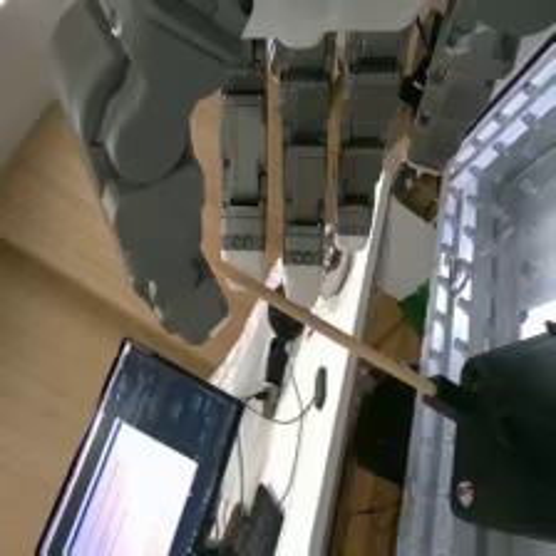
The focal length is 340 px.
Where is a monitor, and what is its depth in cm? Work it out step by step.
Location: (147, 470)
Edge pixels: (82, 446), (215, 502)
Span in pixels = √((215 − 82)² + (502 − 446)²) = 144 px
Actual span ≈ 31.6 cm
Distance = focal length × actual span ÷ span in pixels = 340 × 31.6 ÷ 144 = 74.6 cm
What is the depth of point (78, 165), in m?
2.547
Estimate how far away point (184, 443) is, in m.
0.788
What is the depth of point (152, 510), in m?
0.749
